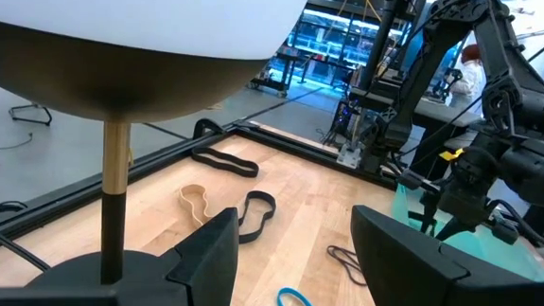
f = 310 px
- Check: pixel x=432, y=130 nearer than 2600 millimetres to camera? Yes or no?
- Yes
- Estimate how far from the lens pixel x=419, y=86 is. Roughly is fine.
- 661 millimetres
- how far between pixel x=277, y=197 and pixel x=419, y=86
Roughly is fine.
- 389 millimetres
